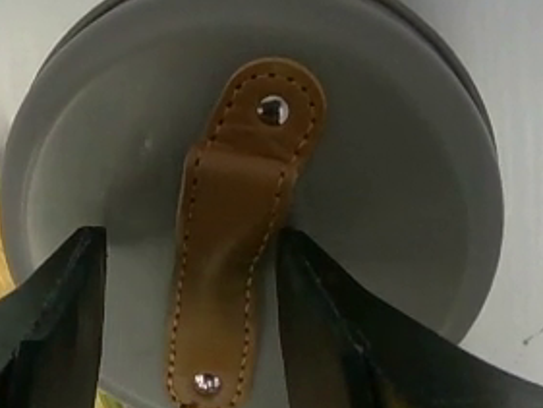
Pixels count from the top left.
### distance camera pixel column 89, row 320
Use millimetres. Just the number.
119

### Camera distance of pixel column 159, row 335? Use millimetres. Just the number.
160

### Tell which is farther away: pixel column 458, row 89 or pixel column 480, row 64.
pixel column 480, row 64

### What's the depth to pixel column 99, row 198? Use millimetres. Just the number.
149

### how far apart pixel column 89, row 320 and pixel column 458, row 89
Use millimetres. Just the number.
76

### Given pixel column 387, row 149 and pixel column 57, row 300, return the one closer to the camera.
pixel column 57, row 300

